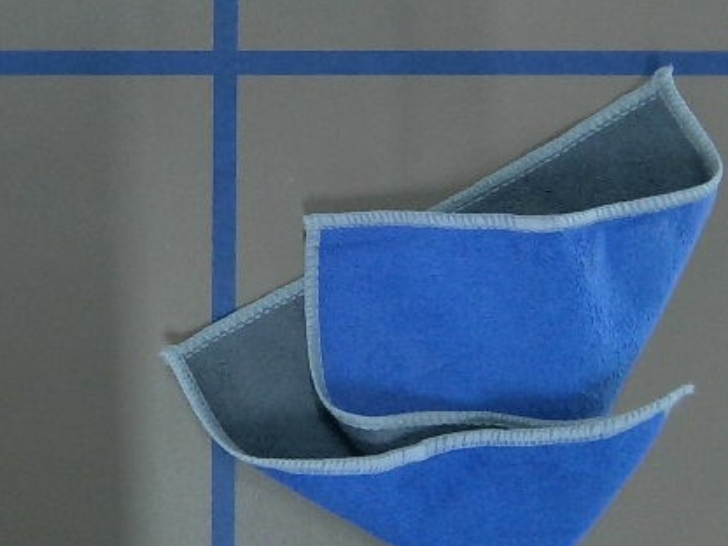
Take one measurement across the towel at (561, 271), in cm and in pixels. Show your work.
Physical size ≈ 21.3 cm
Endpoints: (316, 501), (705, 136)
Size in pixels = √((705 - 316)² + (501 - 136)²) = 533 px
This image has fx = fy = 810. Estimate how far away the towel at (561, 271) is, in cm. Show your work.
Depth = focal length · physical size / size in pixels = 810 · 21.3 / 533 = 32.4 cm
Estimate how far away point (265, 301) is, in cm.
33.8
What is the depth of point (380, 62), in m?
0.336
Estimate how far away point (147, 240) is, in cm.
33.9
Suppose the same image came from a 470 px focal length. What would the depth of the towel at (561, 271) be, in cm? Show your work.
Depth = focal length · physical size / size in pixels = 470 · 21.3 / 533 = 18.8 cm
